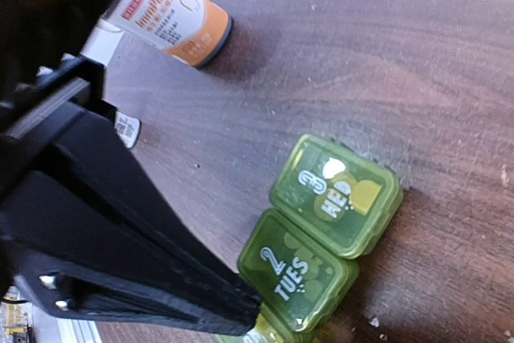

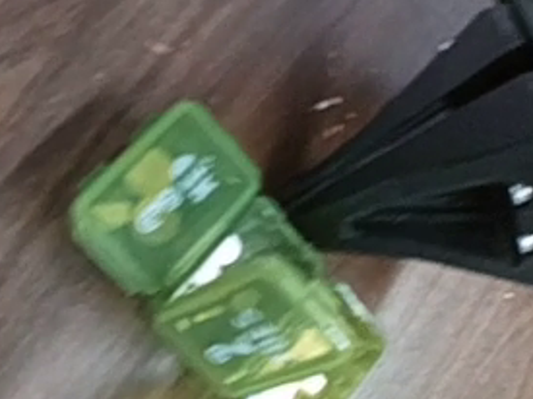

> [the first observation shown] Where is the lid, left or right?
right
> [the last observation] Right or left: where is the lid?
left
